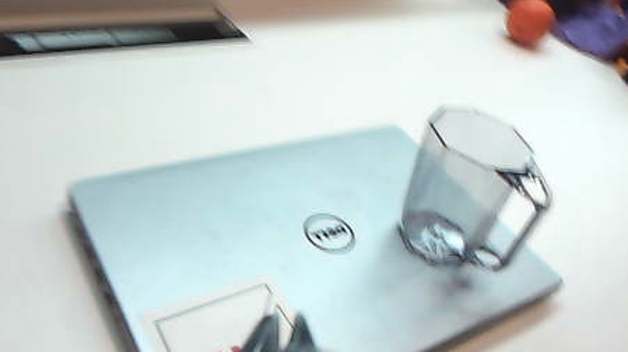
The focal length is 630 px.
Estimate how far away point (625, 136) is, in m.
0.831
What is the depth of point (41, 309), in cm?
39.3
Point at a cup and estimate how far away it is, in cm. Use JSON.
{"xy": [476, 175], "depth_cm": 43.9}
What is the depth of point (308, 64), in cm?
76.4
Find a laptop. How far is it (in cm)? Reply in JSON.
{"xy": [298, 217], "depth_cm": 49.5}
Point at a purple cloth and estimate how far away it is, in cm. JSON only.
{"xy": [600, 31], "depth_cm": 108.3}
